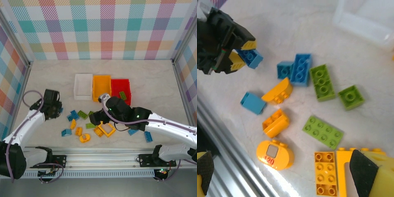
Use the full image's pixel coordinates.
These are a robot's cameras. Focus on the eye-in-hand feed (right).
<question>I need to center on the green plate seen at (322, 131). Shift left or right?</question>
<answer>Right.</answer>
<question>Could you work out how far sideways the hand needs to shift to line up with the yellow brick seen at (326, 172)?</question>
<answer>Right: 7.1cm.</answer>
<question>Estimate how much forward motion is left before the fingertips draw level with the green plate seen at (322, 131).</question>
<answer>15.5cm.</answer>
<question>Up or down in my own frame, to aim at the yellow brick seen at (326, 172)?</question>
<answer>Down.</answer>
